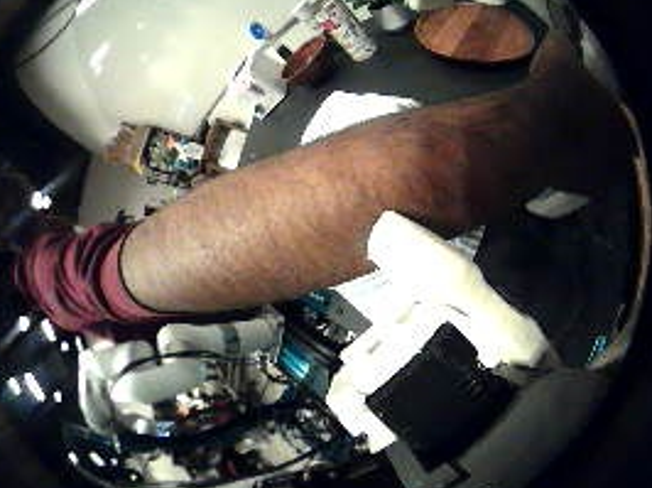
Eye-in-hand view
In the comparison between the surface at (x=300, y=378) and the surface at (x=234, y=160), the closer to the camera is the surface at (x=300, y=378).
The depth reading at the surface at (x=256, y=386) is 170.7 cm.
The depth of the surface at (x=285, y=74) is 41.9 cm.
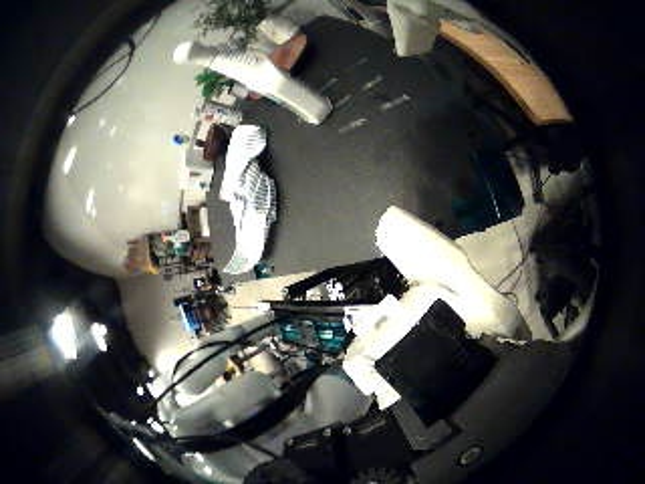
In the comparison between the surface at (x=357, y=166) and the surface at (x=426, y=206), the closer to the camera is the surface at (x=426, y=206).
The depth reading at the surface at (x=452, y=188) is 14.5 cm.
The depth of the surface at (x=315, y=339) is 42.2 cm.
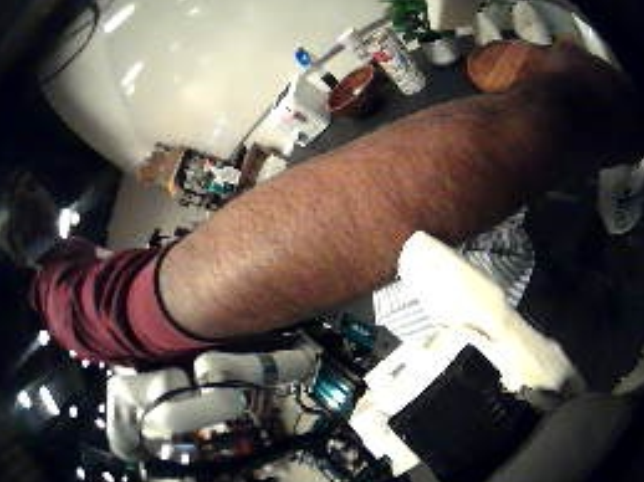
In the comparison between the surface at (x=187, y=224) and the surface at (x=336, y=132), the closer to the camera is the surface at (x=336, y=132).
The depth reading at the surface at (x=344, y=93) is 51.6 cm.
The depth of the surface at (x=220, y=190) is 153.3 cm.
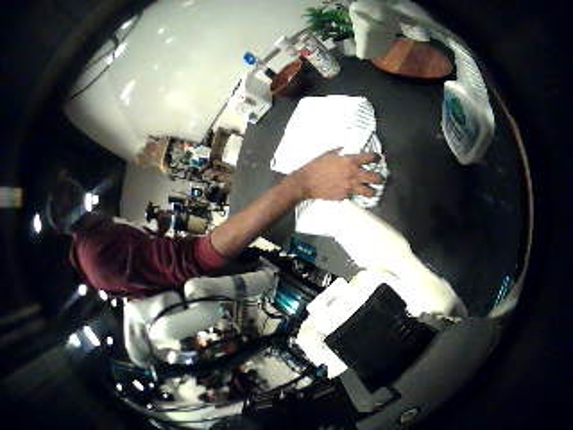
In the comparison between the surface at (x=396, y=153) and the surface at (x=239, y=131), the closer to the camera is the surface at (x=396, y=153).
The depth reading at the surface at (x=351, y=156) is 19.3 cm.
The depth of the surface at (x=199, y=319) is 24.3 cm.
